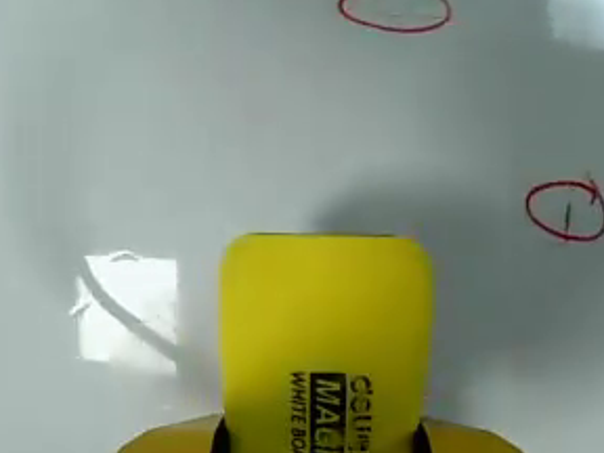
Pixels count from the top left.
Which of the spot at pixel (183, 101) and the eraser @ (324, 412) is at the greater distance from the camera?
spot at pixel (183, 101)
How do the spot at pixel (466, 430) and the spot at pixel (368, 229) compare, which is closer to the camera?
spot at pixel (466, 430)
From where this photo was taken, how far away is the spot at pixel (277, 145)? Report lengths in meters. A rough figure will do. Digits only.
0.16
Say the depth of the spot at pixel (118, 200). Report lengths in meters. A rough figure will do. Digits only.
0.17
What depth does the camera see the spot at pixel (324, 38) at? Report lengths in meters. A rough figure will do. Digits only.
0.16
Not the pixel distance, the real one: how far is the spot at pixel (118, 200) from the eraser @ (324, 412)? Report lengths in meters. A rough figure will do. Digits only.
0.12
